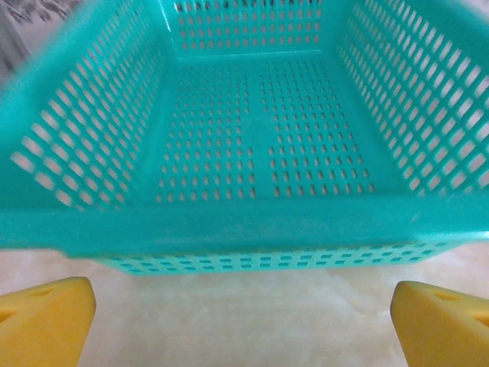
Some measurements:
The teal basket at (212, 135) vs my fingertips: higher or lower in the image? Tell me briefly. In the image, the teal basket at (212, 135) appears higher than the fingertips.
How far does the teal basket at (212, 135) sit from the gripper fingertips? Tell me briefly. Around 19.8cm, I'd say.
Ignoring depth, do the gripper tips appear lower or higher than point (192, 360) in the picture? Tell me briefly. In the picture, the gripper tips appear higher than point (192, 360).
